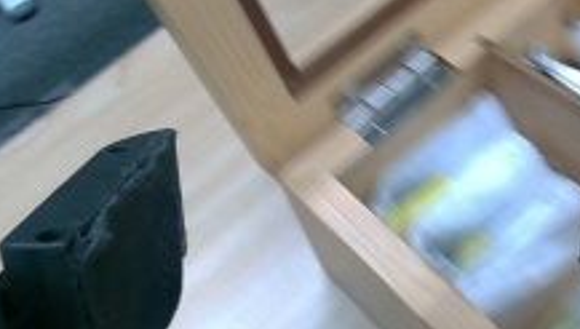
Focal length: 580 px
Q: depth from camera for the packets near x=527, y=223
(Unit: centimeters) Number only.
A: 17.6
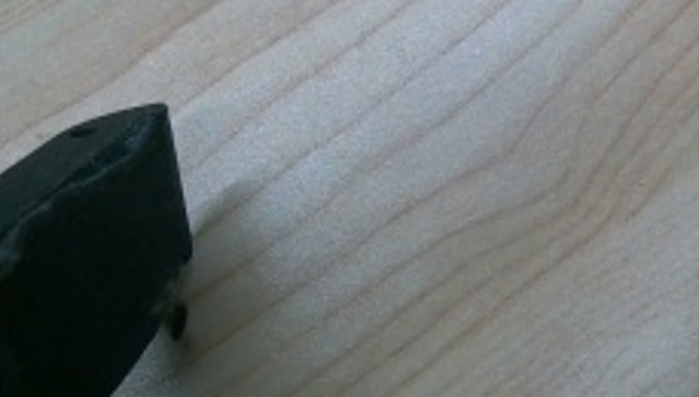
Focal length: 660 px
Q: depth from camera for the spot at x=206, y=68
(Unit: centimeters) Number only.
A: 11.0
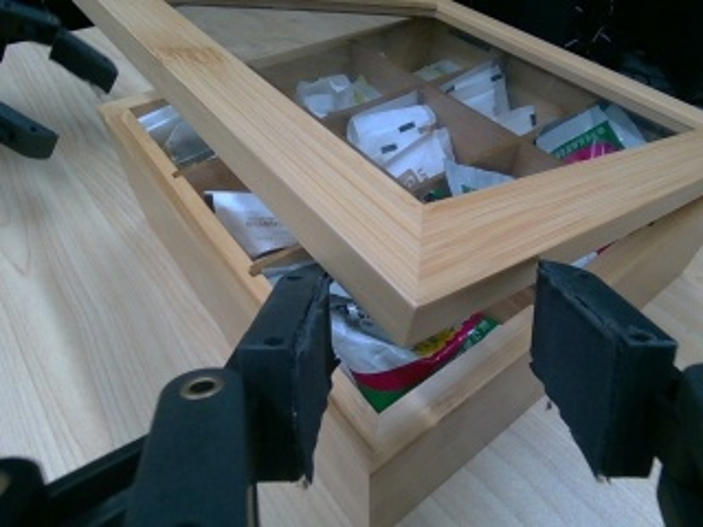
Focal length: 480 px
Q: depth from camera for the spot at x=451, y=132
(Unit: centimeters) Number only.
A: 25.6
